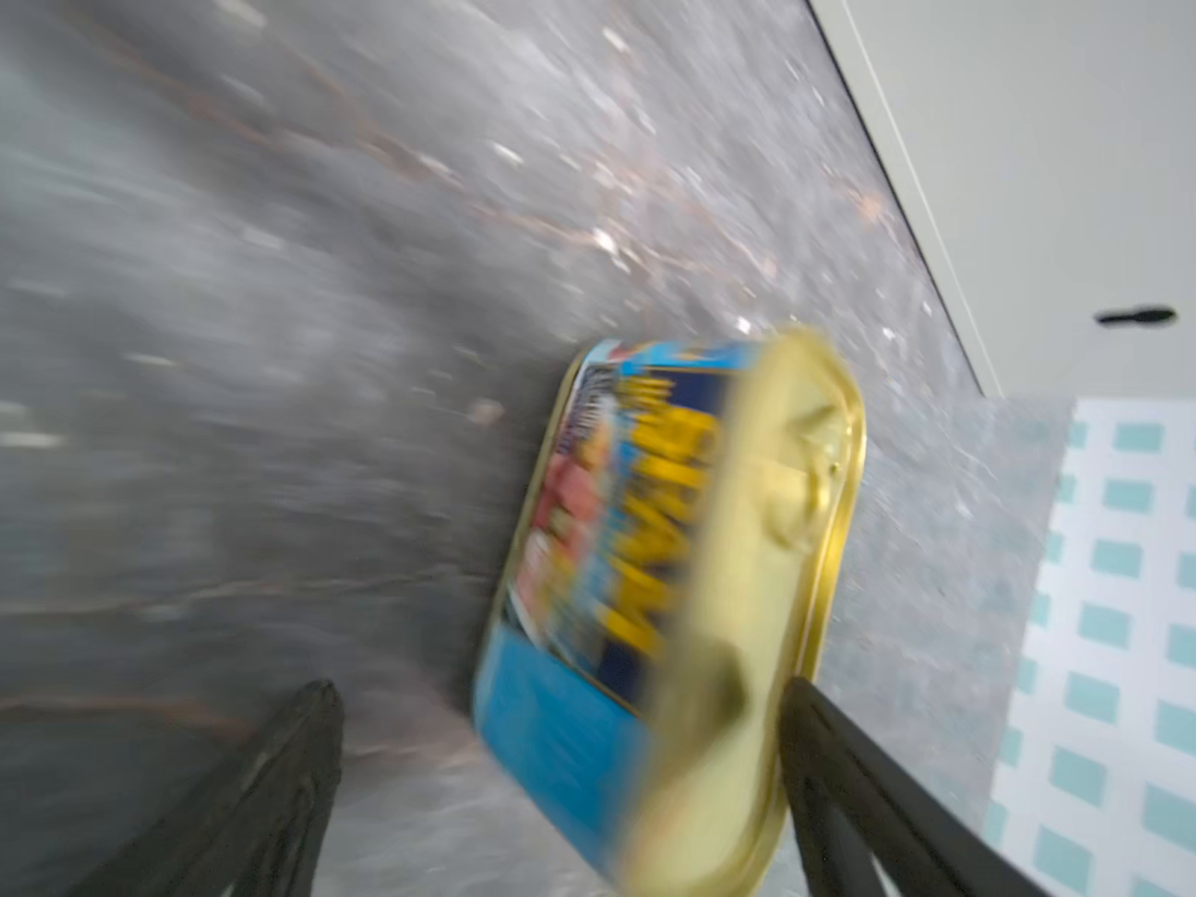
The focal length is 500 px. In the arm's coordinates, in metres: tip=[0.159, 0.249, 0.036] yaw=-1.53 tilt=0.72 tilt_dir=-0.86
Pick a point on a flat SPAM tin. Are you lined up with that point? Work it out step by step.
Flat SPAM tin: at (669, 581)
Where the gripper would land if lowered vertically: (553, 715)
Offset right in the image ≈ 0.010 m
Offset up in the image ≈ 0.028 m
Image right, in the arm's axes = (cos(yaw), sin(yaw)) = (cos(-1.53), sin(-1.53)) = (0.041, -0.999)
Image up, in the arm's axes = (-sin(yaw), cos(yaw)) = (0.999, 0.041)
Move = offset right × image right + offset up × image up = 0.010 × (0.041, -0.999) + 0.028 × (0.999, 0.041) = (0.028, -0.009) m
Target = tip + move = (0.159, 0.249) + (0.028, -0.009) = (0.187, 0.240) m
Length of the move = √(0.028² + (-0.009)²) = 0.029 m
Lined up (within 0.02 m)? 0.029 ≥ 0.02, so no
